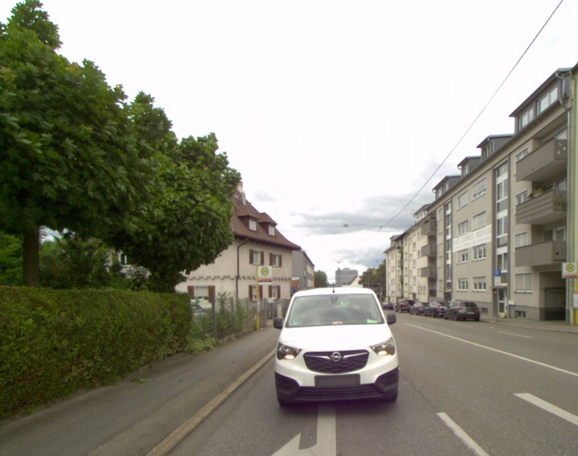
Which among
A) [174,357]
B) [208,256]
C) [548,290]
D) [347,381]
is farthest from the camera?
[548,290]

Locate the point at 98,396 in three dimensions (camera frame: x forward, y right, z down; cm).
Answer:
(619, -311, 280)

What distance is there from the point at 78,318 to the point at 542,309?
79.1ft

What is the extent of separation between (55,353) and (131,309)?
2.07 meters

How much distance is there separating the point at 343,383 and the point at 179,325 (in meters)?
5.83

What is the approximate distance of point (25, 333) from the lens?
15.7 ft

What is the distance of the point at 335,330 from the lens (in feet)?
19.4

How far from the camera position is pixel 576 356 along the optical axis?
28.4 ft

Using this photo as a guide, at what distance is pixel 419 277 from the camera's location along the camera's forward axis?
170 feet

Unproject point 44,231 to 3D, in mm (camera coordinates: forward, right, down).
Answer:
(5284, -3029, 116)

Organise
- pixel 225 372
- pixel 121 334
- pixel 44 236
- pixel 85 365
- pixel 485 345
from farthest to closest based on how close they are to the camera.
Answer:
pixel 485 345, pixel 225 372, pixel 121 334, pixel 85 365, pixel 44 236

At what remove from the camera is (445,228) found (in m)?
40.4

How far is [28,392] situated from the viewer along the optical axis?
4.72 metres

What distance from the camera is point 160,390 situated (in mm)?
6572

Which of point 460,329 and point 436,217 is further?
point 436,217

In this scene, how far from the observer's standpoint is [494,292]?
88.2ft

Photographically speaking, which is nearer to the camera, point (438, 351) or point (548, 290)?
point (438, 351)

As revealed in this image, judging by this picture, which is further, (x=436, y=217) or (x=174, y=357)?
(x=436, y=217)

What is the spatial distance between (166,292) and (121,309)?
9.71 ft

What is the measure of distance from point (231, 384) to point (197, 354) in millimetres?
3466

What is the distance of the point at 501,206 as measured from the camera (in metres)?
27.9

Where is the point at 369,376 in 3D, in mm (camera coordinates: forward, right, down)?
(4518, 1077, 1951)

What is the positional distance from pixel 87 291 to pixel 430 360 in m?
9.43
